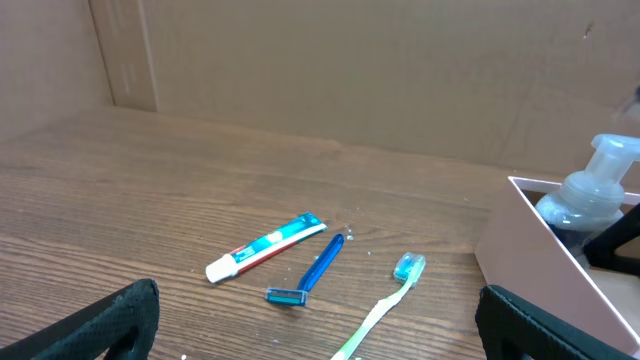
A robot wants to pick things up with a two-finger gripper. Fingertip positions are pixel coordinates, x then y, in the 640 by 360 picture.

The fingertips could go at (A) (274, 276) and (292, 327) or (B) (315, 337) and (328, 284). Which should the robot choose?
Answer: A

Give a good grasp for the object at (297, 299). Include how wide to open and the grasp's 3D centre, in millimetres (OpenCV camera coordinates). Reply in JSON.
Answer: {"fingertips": [[280, 316], [290, 286]], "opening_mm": 34, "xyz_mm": [-32, 106, 289]}

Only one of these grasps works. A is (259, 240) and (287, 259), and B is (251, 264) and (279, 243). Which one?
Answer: A

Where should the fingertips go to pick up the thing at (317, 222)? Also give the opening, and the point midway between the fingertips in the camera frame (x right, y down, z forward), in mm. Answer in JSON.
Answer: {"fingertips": [[281, 222], [298, 253]], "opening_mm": 55, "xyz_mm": [-36, 62, 361]}

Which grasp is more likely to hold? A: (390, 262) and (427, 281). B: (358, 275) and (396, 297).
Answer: A

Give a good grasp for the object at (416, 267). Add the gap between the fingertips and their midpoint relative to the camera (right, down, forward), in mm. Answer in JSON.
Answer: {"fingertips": [[387, 263], [429, 283]], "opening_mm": 45, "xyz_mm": [88, 94, 333]}

